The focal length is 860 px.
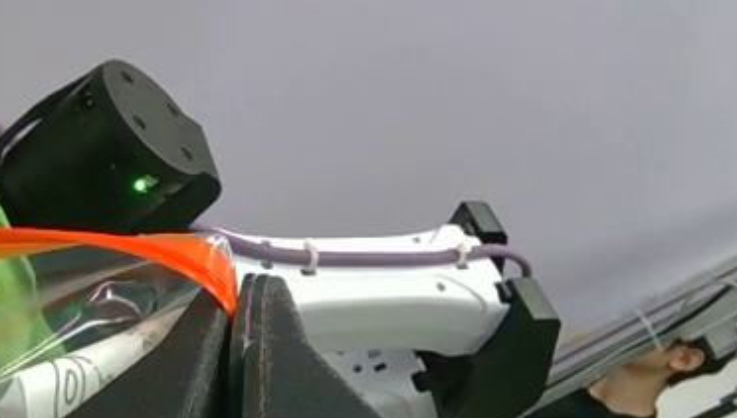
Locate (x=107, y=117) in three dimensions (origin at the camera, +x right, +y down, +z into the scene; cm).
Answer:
(-9.6, -3.4, 30.8)

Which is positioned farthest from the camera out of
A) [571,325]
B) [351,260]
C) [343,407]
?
[571,325]

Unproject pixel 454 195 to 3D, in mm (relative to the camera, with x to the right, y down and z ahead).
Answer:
(79, -14, 831)

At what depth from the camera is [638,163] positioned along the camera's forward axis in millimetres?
836

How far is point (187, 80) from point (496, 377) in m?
0.411

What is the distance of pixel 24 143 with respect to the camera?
319 mm

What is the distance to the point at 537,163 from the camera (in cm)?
82.7

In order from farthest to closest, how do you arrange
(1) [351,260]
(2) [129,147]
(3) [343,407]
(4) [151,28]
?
(4) [151,28]
(1) [351,260]
(2) [129,147]
(3) [343,407]

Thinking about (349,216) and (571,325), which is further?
(571,325)

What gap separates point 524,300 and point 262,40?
0.389 meters

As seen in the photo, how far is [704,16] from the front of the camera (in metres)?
0.794

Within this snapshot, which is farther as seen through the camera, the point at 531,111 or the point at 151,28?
the point at 531,111

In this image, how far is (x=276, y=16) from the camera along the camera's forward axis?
76.2cm

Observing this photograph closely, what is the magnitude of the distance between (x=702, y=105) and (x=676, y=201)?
9.4cm

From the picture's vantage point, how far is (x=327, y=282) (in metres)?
0.443

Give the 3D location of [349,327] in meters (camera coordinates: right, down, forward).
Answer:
(-0.011, 0.063, 0.458)

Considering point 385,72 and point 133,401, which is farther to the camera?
point 385,72

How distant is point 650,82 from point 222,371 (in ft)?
2.521

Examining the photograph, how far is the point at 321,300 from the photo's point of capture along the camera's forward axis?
43.6 cm

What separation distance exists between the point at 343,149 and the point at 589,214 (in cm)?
24.6

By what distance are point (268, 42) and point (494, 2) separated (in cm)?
20.4

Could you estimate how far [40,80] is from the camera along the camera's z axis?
0.757m

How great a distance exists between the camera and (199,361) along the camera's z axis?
100 millimetres
